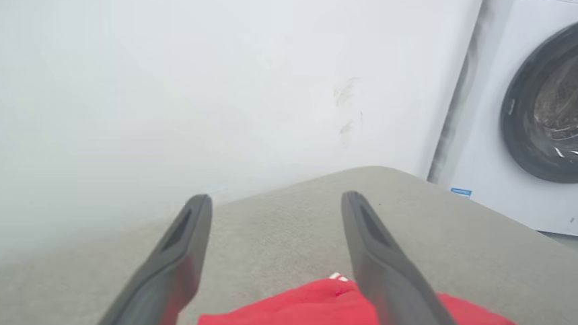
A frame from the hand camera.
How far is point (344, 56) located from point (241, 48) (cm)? 25.7
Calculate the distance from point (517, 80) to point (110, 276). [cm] 103.6
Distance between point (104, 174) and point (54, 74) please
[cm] 16.0
